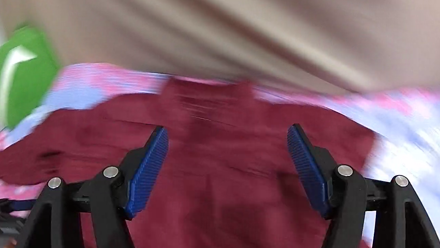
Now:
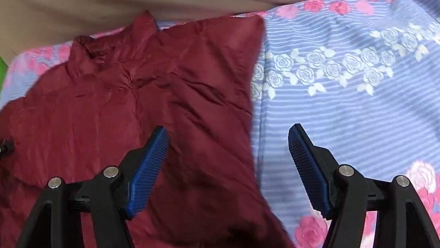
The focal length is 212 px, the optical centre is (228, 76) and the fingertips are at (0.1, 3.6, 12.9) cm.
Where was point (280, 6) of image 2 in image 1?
[356, 95]
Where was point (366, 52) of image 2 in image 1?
[412, 147]
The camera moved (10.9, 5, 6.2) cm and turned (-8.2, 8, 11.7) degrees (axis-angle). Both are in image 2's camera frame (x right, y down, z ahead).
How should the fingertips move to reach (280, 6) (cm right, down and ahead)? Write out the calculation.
In image 1: (356, 95)
Lens distortion: too large to triangulate
Depth ≈ 31.8 cm
Right of the camera ≈ 8.2 cm
Down from the camera ≈ -11.1 cm
From the fingertips = (right, down, depth) - fingertips = (8.2, -11.1, 31.8) - (0.1, 3.6, 12.9) = (8.1, -14.7, 18.9) cm
Between the fingers? no
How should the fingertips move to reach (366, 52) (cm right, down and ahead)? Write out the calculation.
In image 1: (412, 147)
Lens distortion: too large to triangulate
Depth ≈ 22.8 cm
Right of the camera ≈ 17.6 cm
Down from the camera ≈ -3.1 cm
From the fingertips = (right, down, depth) - fingertips = (17.6, -3.1, 22.8) - (0.1, 3.6, 12.9) = (17.5, -6.7, 9.9) cm
Between the fingers? no
